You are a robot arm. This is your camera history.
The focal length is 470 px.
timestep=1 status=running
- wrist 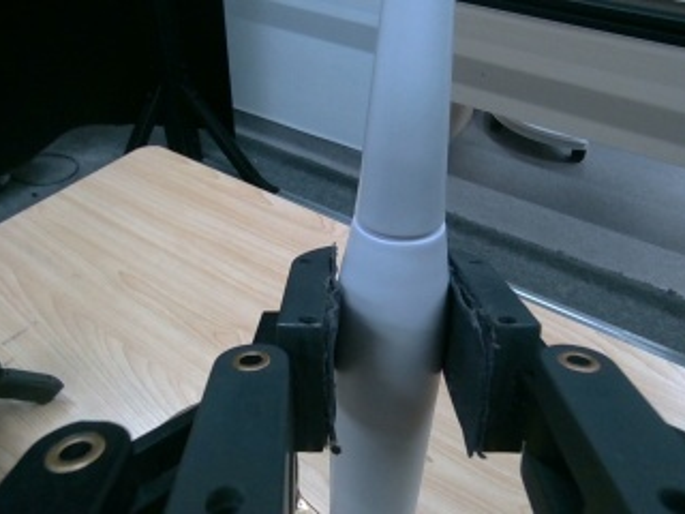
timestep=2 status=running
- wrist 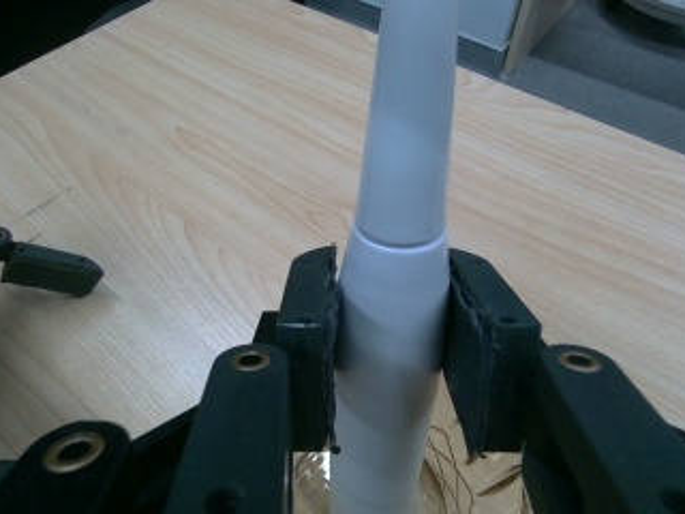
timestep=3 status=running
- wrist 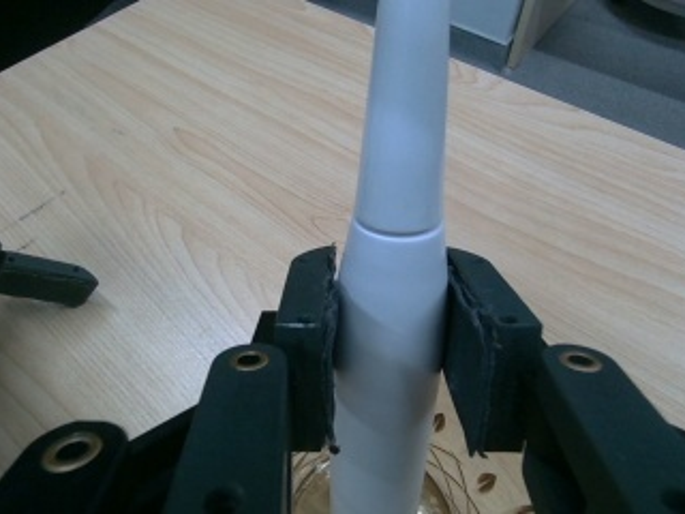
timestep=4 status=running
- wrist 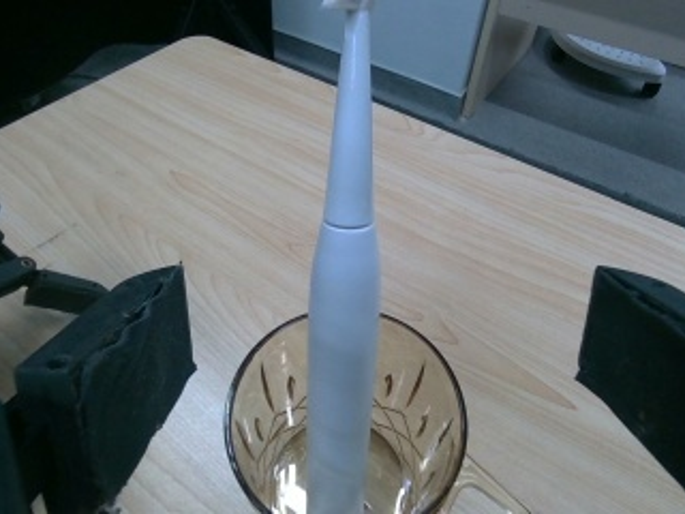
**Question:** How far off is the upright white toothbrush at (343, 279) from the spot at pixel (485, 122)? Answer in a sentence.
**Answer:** It comes to 1.411 m.

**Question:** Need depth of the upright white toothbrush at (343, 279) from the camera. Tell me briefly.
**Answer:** Looks like 0.138 m.

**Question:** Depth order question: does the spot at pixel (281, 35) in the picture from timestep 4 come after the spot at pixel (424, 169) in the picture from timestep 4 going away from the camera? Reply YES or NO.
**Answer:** YES

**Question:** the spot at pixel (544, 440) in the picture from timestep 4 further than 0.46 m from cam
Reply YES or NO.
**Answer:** NO

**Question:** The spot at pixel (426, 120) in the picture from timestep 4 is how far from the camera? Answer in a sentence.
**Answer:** I'd say 1.423 m.

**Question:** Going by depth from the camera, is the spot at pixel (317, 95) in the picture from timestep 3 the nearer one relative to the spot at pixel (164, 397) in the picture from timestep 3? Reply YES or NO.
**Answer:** NO

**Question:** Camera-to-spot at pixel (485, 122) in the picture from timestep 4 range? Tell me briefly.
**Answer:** About 1.414 m.

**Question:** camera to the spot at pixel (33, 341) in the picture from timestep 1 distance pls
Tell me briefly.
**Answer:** Close to 0.382 m.

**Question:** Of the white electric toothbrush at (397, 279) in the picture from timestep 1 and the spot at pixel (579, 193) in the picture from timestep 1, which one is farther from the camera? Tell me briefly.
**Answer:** The spot at pixel (579, 193) in the picture from timestep 1.

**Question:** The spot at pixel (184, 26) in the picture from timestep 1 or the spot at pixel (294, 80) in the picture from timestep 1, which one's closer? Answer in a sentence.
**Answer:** The closer one is the spot at pixel (184, 26) in the picture from timestep 1.

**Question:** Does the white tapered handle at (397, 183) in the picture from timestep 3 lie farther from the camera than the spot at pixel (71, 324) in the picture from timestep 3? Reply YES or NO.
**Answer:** NO

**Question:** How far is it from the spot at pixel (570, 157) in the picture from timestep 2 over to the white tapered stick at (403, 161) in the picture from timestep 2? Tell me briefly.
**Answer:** Approximately 0.269 m.

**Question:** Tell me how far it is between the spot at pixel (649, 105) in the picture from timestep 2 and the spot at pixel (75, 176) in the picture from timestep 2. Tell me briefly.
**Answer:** 1.404 m or so.

